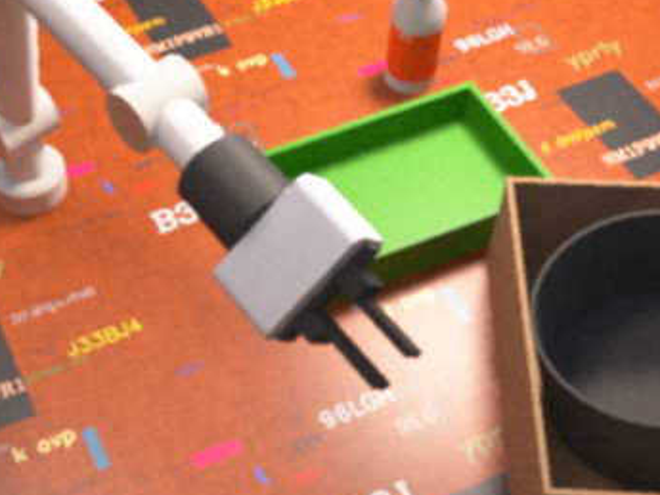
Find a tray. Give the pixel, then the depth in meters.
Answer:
(418, 174), 1.231 meters

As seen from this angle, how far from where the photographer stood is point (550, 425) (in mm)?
1061

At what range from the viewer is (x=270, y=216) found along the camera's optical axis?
2.833 ft

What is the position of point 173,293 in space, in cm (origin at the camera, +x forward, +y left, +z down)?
(112.8, 14.6, 4.3)

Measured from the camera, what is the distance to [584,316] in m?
1.115

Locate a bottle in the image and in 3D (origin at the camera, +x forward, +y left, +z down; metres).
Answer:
(416, 33), at (1.240, -0.086, -0.217)

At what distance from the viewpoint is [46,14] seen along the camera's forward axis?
914 mm

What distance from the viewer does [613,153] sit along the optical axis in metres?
1.265

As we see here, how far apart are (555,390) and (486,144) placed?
35.5cm

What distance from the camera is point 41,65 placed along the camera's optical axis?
1.310 m

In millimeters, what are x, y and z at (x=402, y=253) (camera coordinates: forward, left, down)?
(1123, -65, 5)

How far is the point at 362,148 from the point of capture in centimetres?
124.2

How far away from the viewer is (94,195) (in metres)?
1.197
